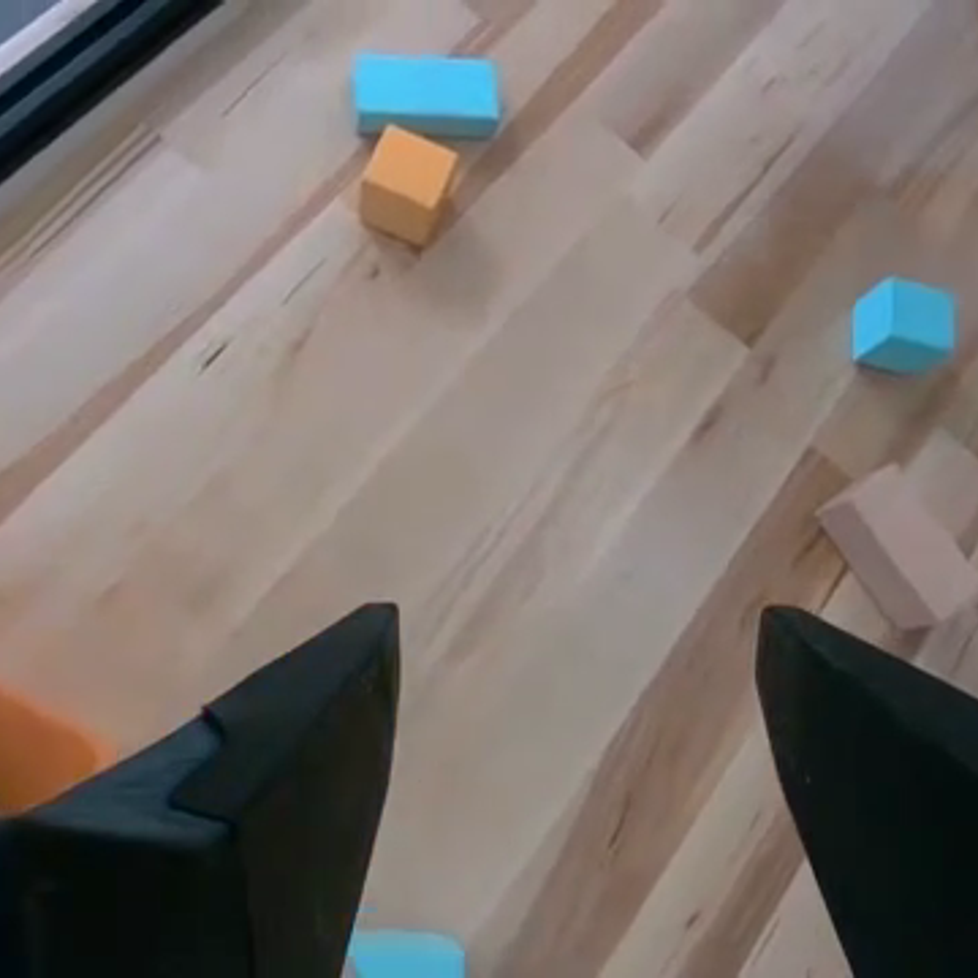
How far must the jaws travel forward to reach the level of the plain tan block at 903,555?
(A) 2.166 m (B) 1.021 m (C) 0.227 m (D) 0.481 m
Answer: (C)
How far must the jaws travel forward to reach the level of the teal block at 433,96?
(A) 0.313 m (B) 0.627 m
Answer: (A)
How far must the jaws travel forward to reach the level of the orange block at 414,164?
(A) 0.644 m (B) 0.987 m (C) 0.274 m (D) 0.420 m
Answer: (C)
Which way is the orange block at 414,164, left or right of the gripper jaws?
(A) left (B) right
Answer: (A)
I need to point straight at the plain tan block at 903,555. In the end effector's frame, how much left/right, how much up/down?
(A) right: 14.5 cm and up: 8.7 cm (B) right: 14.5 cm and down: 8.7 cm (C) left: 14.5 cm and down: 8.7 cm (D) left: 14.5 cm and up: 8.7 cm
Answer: (B)
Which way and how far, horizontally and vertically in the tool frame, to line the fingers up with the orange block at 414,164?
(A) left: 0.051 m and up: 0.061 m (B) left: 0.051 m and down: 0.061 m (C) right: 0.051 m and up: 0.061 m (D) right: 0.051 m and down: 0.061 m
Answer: (A)
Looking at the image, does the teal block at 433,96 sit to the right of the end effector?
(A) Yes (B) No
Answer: (B)
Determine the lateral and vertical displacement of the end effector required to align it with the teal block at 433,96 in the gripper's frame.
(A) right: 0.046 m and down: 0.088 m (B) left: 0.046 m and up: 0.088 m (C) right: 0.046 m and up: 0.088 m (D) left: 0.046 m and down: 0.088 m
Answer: (B)
